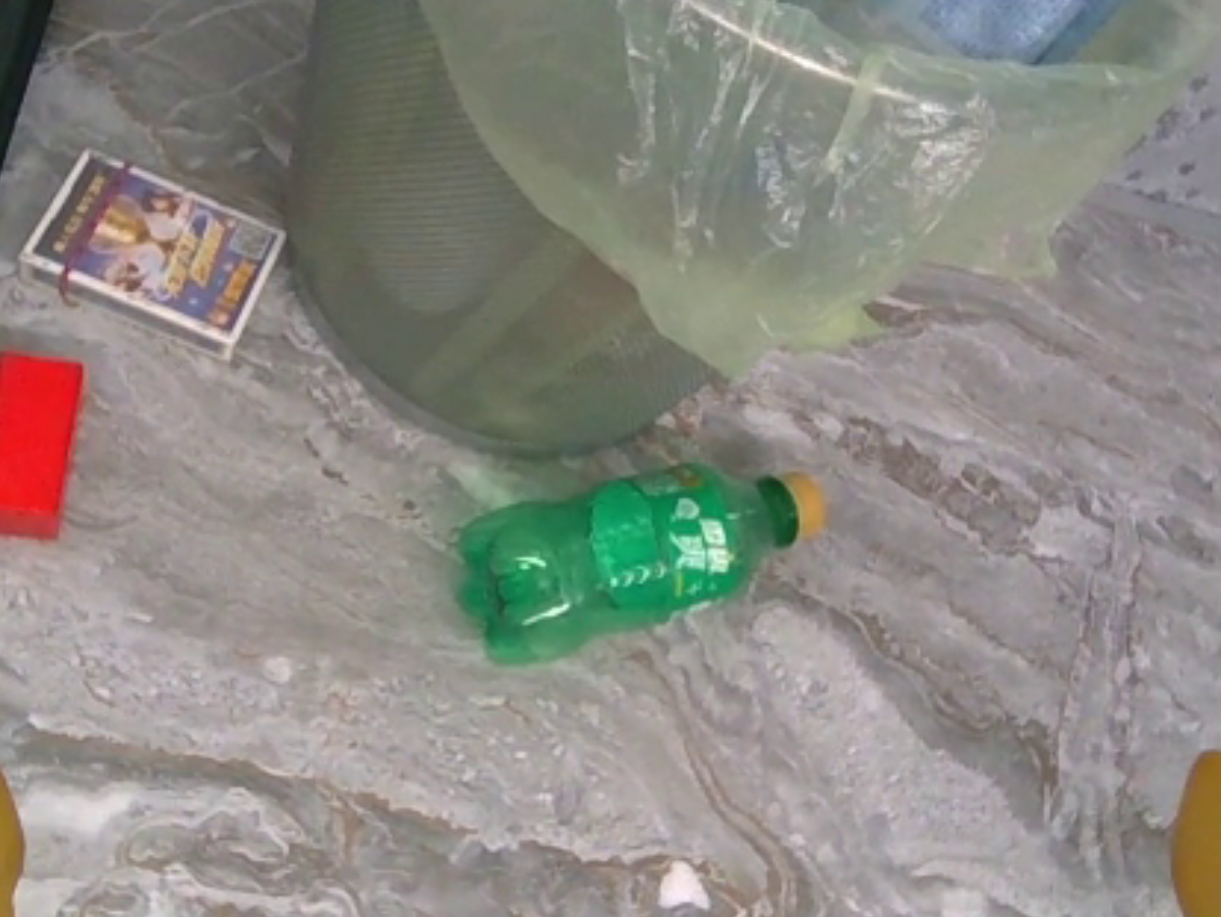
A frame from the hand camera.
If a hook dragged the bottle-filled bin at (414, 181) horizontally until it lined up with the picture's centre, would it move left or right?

Right.

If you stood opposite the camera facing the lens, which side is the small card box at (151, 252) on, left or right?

Right.

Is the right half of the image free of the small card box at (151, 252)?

Yes.

